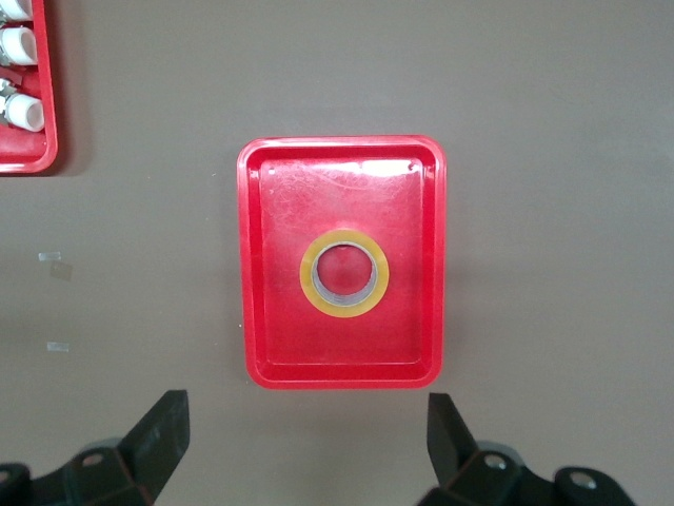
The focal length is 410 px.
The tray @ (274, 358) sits 57.6 cm from the camera.
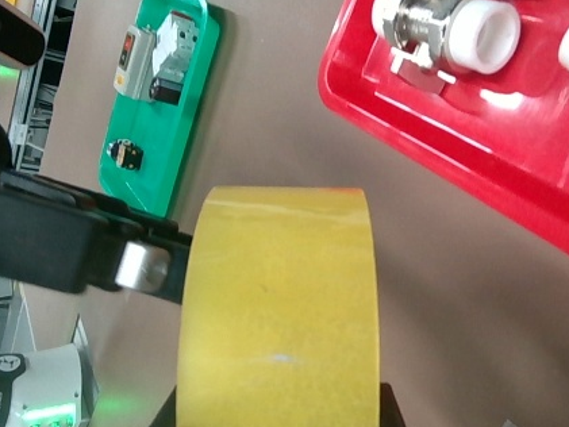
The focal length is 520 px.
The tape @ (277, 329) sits 12.8 cm from the camera.
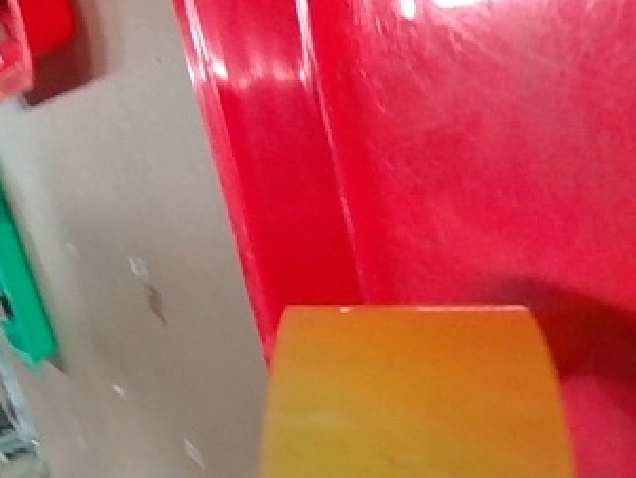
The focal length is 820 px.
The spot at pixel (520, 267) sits 18.6 cm from the camera.
